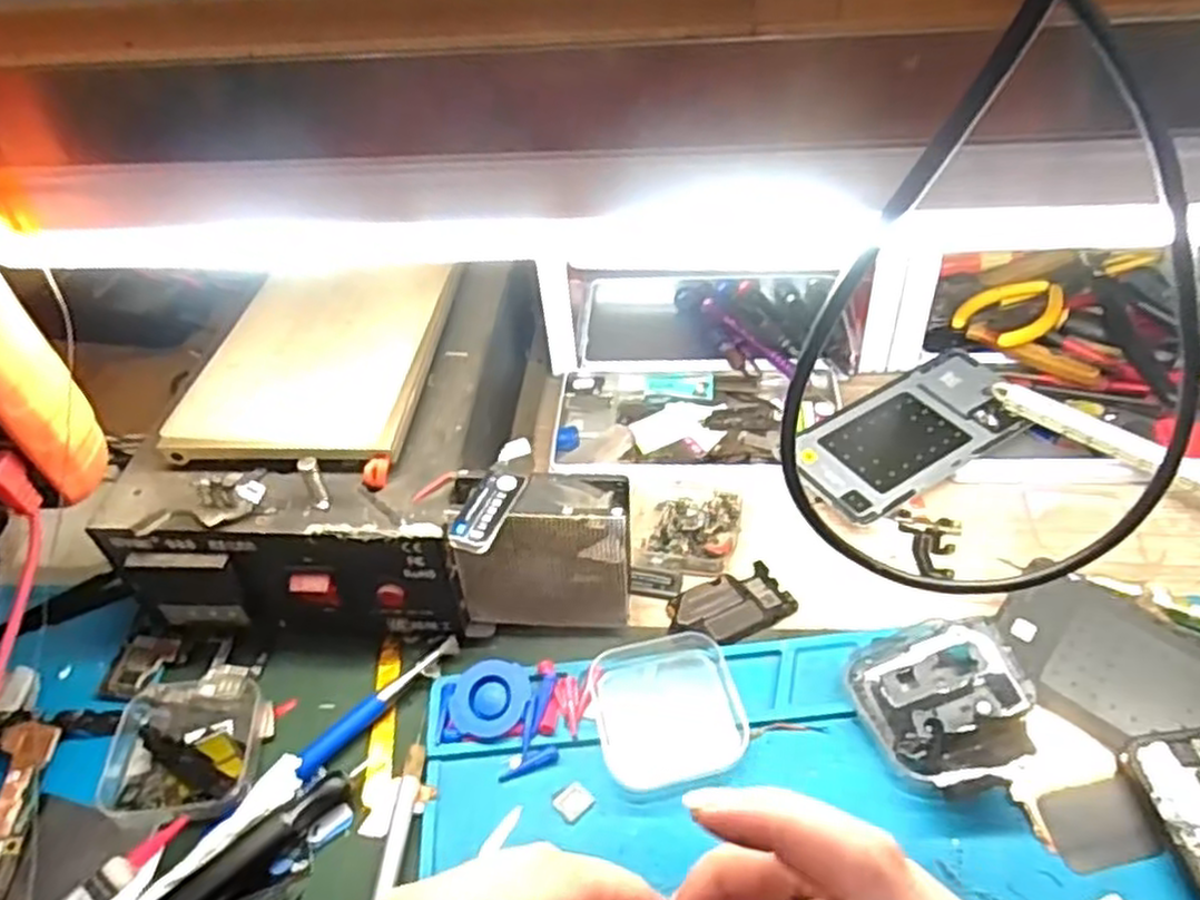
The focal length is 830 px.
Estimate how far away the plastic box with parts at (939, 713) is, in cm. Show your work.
Opposite edges: (847, 691), (1035, 691)
Real span across the view ≈ 8.2 cm
Span in the image = 1035 − 847 = 188 px
Depth = focal length × real span ÷ span in the image = 830 × 8.2 ÷ 188 = 36.2 cm
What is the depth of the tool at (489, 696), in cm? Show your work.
Opposite edges: (447, 697), (530, 697)
Real span across the view ≈ 3.8 cm
Span in the image = 530 − 447 = 83 px
Depth = focal length × real span ÷ span in the image = 830 × 3.8 ÷ 83 = 38.0 cm
